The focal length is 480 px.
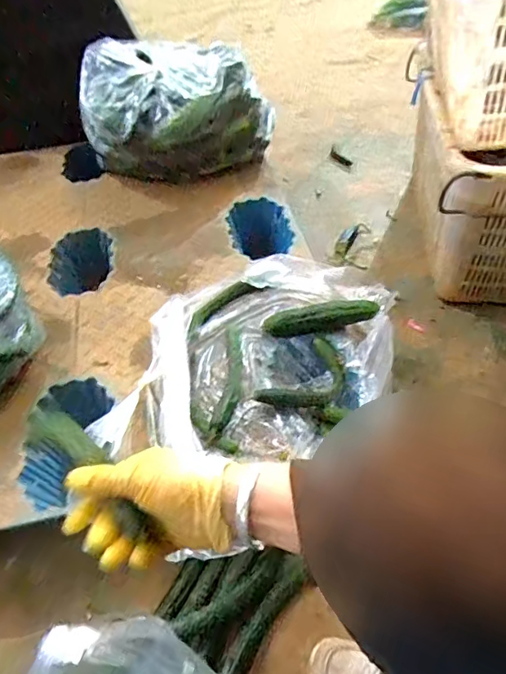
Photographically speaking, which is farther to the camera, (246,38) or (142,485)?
(246,38)

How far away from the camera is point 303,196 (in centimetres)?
135.0

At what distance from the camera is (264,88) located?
2.121 m

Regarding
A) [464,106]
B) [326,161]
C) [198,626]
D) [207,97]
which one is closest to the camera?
[198,626]

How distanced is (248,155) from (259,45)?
1.237 meters

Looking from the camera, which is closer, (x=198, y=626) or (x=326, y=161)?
(x=198, y=626)

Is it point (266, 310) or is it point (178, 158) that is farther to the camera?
point (178, 158)

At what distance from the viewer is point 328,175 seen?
4.670 ft

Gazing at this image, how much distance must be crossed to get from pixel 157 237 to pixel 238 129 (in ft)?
1.101

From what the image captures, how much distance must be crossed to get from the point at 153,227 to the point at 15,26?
658 mm

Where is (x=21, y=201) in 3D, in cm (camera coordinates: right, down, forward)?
(-63.5, -37.3, 130.9)

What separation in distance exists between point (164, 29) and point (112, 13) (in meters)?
1.328

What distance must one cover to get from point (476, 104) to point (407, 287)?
1.430 feet

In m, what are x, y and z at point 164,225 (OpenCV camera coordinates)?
(-0.202, -0.254, 1.087)

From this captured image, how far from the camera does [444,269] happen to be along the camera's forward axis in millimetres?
1015

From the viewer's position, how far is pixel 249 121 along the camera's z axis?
3.765ft

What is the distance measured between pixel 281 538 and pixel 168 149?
1004mm

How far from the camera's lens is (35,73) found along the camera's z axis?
1.272m

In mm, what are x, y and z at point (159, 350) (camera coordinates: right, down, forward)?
(-148, 21, 753)

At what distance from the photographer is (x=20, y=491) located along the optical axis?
702 mm

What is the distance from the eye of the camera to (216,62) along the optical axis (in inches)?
43.57

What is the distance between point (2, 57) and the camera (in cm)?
124.2

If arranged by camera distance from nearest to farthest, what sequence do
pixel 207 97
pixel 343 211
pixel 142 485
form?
1. pixel 142 485
2. pixel 207 97
3. pixel 343 211
